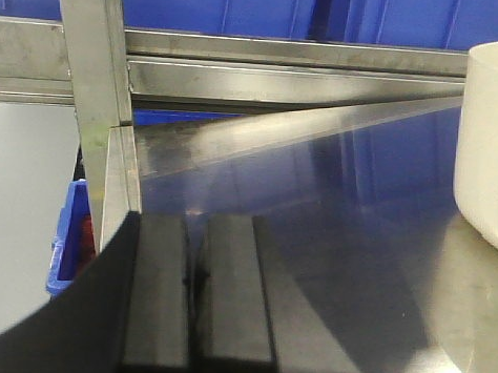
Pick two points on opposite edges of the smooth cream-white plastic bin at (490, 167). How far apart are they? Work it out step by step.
True size ≈ 13.8 cm
Endpoints: (490, 43), (490, 242)
Size in the image = 242 − 43 = 199 px
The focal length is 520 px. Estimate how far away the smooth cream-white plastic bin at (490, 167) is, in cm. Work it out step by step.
Distance from the camera = focal length × true size ÷ size in the image = 520 × 13.8 ÷ 199 = 36.1 cm
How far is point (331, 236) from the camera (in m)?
0.366
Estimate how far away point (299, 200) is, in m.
0.417
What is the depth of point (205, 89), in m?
0.608
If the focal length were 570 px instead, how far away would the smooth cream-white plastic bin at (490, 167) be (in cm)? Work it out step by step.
Distance from the camera = focal length × true size ÷ size in the image = 570 × 13.8 ÷ 199 = 39.5 cm
